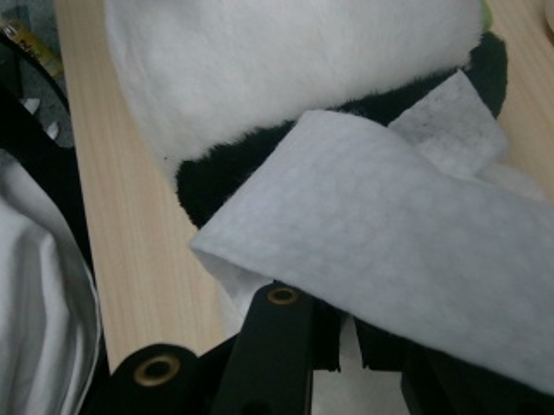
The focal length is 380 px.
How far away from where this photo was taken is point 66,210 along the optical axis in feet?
1.130

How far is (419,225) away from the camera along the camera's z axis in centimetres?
7.0

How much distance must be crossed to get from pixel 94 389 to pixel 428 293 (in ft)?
1.096

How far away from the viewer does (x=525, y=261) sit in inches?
2.51

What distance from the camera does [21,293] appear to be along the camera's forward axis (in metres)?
0.286

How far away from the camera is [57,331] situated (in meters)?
0.293

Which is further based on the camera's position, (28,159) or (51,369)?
(28,159)

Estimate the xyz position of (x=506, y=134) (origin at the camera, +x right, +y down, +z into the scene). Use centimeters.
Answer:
(13.8, -4.4, 21.5)

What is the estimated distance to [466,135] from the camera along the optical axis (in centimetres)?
8.8

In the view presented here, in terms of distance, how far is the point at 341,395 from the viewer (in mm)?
181

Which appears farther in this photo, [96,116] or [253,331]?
[96,116]

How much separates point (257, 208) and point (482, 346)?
52mm

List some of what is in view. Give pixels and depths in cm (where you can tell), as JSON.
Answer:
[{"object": "fur", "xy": [283, 59]}, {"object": "white wipe", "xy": [456, 234], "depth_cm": 6.7}]

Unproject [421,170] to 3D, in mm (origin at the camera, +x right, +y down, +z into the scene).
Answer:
(29, -8, 74)

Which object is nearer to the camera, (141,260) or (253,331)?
(253,331)

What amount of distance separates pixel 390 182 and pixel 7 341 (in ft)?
0.990

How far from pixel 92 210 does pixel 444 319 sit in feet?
0.772

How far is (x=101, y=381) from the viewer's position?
12.59 inches
